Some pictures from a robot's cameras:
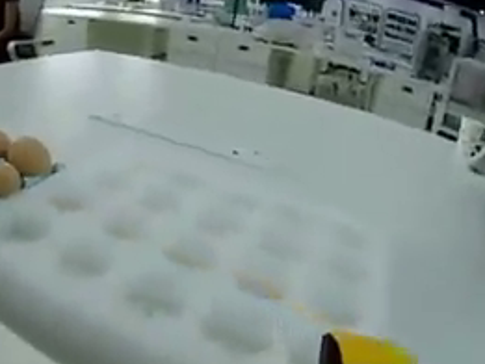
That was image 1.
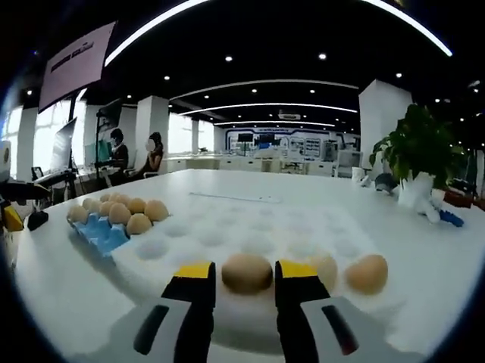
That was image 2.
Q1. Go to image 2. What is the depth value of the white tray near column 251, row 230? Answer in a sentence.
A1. Seen from the camera, the white tray near column 251, row 230 lies at a depth of 21 cm.

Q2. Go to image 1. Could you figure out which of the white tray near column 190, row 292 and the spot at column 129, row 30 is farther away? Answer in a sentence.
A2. Seen from the camera, of the white tray near column 190, row 292 and the spot at column 129, row 30 the further one is the spot at column 129, row 30.

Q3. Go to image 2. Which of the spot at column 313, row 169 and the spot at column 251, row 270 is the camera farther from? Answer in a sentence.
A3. Looking at the spot at column 313, row 169 and the spot at column 251, row 270, the one further back is the spot at column 313, row 169.

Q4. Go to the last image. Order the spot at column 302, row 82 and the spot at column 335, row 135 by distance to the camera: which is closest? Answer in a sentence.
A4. Out of the spot at column 302, row 82 and the spot at column 335, row 135, closest to the camera is the spot at column 302, row 82.

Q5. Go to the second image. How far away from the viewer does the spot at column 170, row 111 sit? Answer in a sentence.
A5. The camera's distance to the spot at column 170, row 111 comes out to 499 cm.

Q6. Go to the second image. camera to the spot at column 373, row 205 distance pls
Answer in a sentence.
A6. The range from the camera to the spot at column 373, row 205 is 38 cm.

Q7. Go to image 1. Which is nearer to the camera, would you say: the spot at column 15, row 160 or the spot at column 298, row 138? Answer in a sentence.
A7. Of the spot at column 298, row 138 and the spot at column 15, row 160, the one nearer the lens is the spot at column 15, row 160.

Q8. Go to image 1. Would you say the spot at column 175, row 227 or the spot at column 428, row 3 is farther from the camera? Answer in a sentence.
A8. Comparing the spot at column 175, row 227 with the spot at column 428, row 3, the object at greater depth is the spot at column 428, row 3.

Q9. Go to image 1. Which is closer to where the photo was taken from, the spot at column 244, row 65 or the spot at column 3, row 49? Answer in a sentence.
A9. Looking at the spot at column 244, row 65 and the spot at column 3, row 49, what sits nearer the lens is the spot at column 3, row 49.

